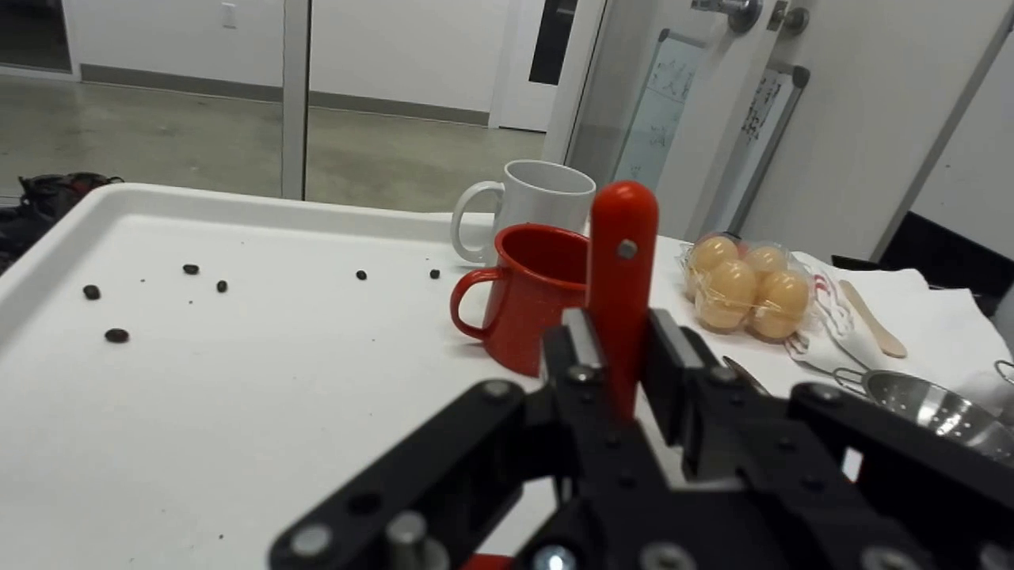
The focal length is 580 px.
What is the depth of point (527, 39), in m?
3.125
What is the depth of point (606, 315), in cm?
16.4
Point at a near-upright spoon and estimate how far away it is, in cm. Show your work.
Position in the image: (619, 286)
Endpoints: (586, 296), (648, 301)
Apparent span = sqrt((648 - 586)^2 + (301 - 296)^2) = 62 px
Actual span: about 1.7 cm
Depth = focal length * actual span / apparent span = 580 * 1.7 / 62 = 15.9 cm
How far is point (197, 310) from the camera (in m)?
0.391
